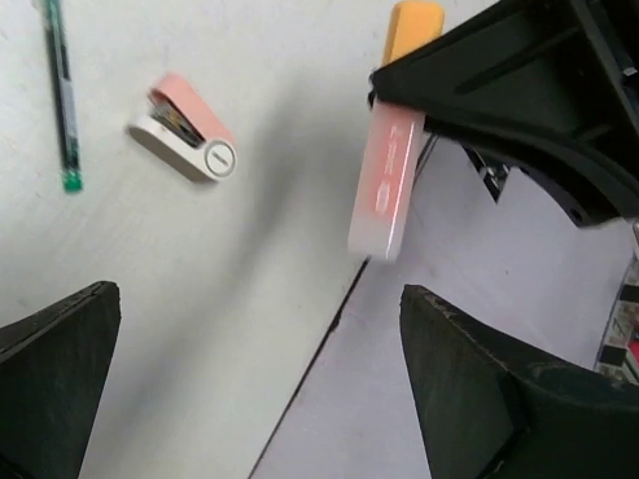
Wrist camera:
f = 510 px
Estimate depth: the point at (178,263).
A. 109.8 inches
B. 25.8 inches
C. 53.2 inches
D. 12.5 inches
D
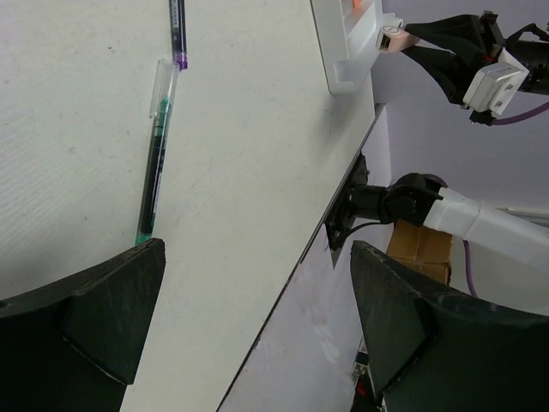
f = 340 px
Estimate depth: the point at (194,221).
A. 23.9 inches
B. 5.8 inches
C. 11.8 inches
C
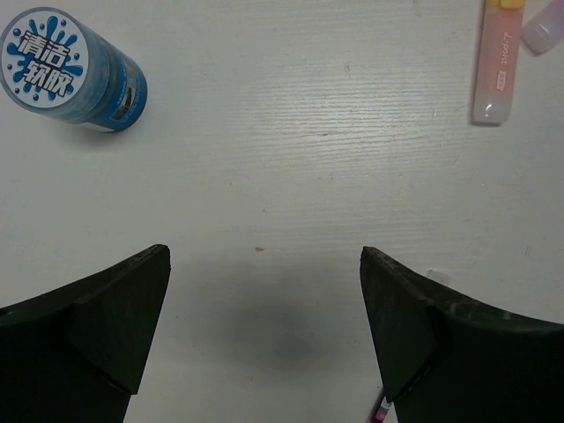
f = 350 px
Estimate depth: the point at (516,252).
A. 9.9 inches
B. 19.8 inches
A
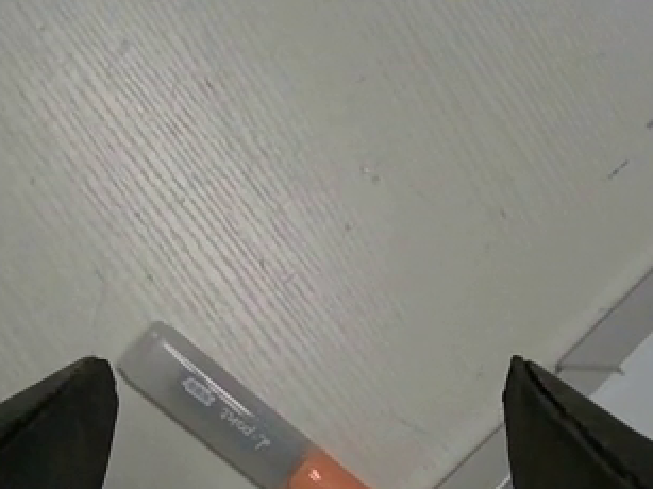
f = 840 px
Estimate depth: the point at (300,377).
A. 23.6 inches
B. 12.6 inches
B
